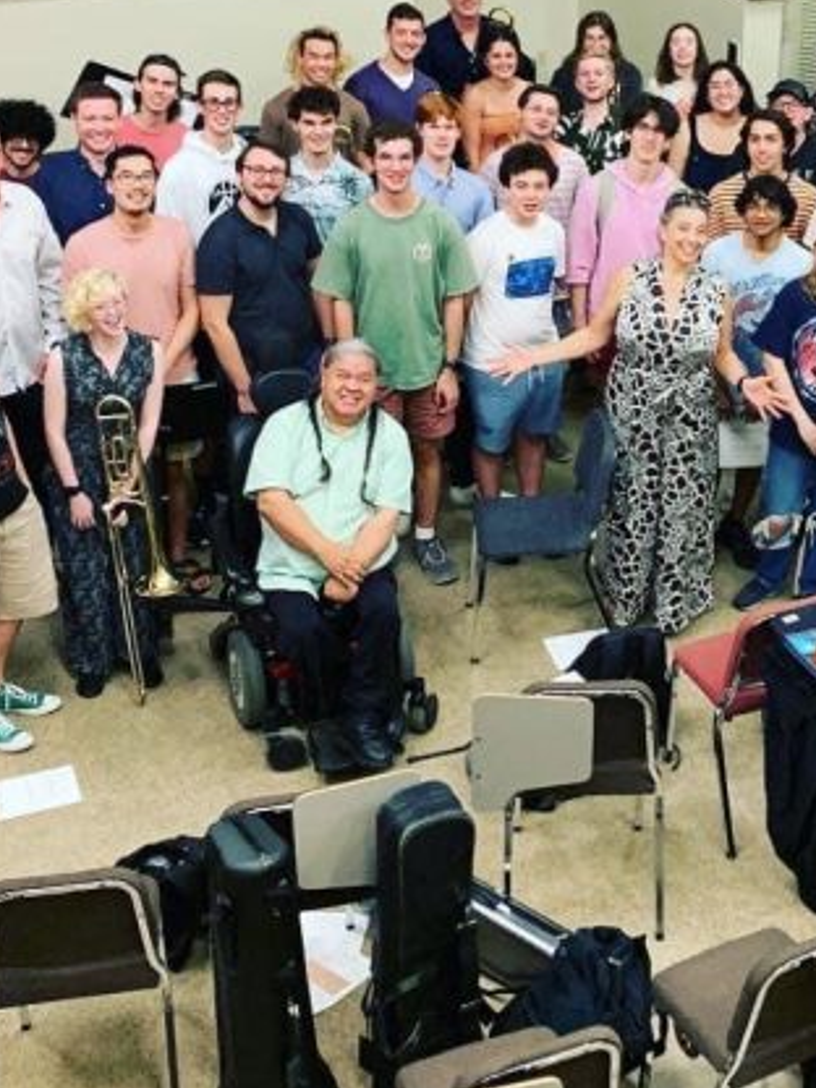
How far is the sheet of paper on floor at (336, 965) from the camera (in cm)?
514.5
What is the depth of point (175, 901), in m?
4.996
